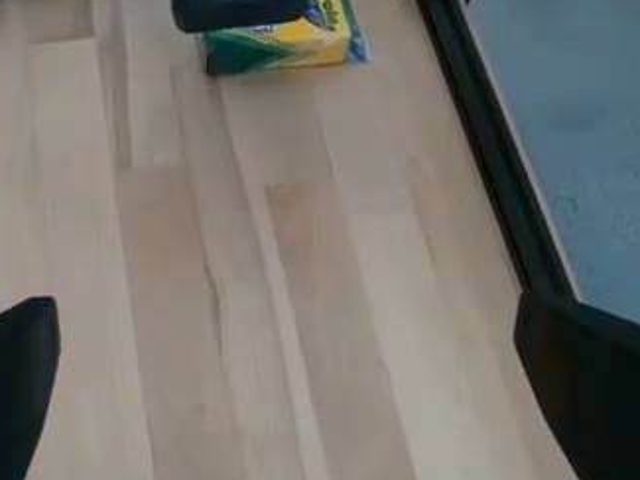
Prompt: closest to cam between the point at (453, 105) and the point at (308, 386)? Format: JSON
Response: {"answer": "point at (308, 386)"}

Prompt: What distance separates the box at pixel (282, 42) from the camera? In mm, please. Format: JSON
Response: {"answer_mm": 427}

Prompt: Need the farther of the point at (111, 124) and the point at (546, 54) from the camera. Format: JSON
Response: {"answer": "point at (546, 54)"}

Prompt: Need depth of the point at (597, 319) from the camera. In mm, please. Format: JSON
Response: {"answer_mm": 100}

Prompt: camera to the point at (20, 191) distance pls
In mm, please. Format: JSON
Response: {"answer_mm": 381}

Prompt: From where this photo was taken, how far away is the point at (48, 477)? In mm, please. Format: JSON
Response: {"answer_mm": 328}

